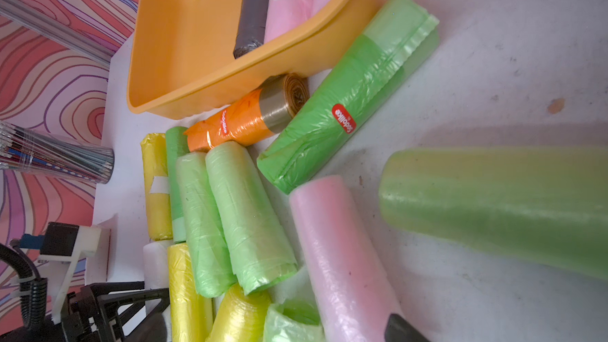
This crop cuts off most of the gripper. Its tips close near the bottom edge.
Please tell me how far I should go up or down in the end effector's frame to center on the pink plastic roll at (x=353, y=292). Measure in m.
down by 0.026m

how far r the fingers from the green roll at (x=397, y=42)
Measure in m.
roughly 0.169m

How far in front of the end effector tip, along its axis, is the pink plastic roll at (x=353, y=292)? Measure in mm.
roughly 41mm

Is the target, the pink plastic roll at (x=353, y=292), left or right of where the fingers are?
right

